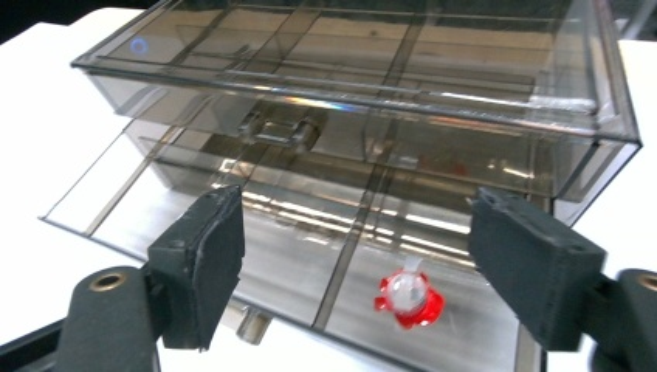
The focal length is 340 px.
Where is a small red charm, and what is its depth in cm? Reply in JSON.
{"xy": [414, 301], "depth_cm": 12.8}
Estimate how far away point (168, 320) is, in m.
0.066
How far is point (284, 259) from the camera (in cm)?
20.1
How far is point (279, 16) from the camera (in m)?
0.229
